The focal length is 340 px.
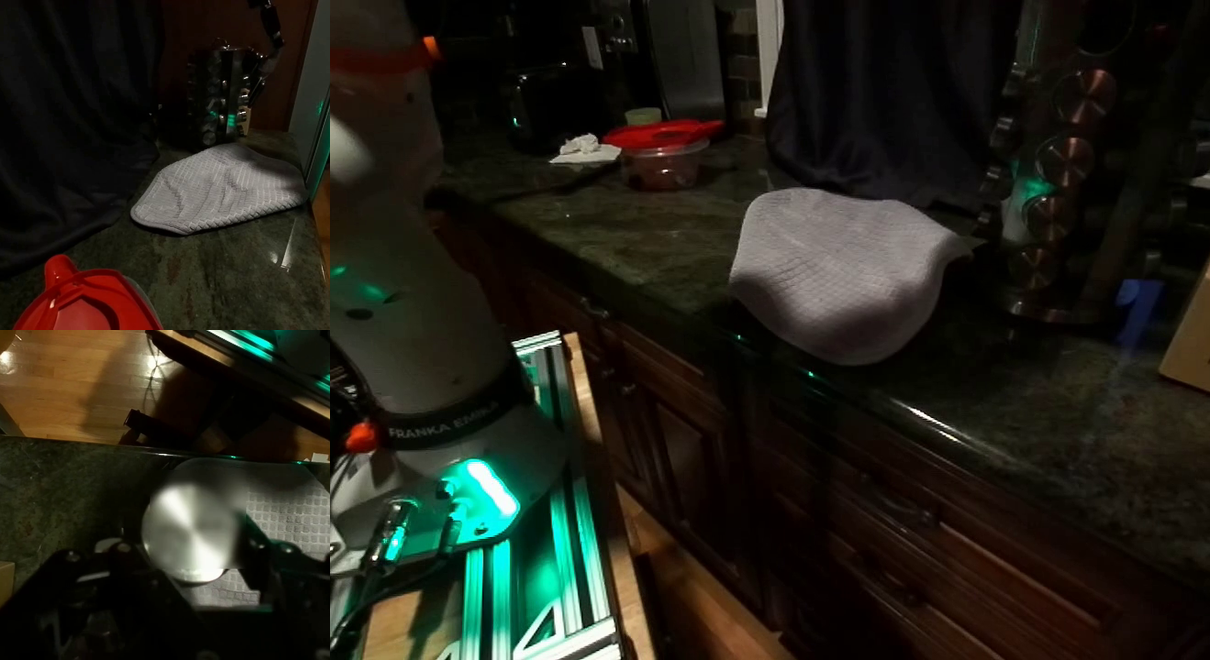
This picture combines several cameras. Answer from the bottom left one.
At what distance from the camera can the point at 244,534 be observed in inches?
5.95

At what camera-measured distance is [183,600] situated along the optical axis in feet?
0.301

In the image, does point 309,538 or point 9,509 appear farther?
point 309,538

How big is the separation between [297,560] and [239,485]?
419 millimetres

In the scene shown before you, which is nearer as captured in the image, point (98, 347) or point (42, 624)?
point (42, 624)

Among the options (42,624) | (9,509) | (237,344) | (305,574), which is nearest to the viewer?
(42,624)

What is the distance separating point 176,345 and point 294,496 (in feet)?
1.349

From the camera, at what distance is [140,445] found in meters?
1.452

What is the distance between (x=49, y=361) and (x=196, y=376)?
0.659 metres

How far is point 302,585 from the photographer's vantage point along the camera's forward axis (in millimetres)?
102

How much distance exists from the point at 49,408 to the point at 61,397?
7.4cm

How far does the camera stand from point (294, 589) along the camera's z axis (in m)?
0.099

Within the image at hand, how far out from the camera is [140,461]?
1.699ft

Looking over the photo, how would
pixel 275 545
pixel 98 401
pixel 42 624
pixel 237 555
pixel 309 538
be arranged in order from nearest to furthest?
pixel 42 624 < pixel 275 545 < pixel 237 555 < pixel 309 538 < pixel 98 401

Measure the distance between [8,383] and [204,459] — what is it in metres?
1.199

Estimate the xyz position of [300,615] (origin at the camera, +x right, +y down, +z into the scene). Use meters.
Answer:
(0.033, 0.030, 0.089)

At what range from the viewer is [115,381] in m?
1.469

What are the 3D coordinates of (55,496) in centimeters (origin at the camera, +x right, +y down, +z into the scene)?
(-16.5, 0.2, 49.1)

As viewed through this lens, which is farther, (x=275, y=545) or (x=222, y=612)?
(x=275, y=545)

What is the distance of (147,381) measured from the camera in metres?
1.498

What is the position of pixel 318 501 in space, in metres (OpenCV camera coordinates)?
(0.227, 0.010, 0.540)

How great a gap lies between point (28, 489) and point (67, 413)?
100.7 centimetres

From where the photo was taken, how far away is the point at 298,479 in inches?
21.35
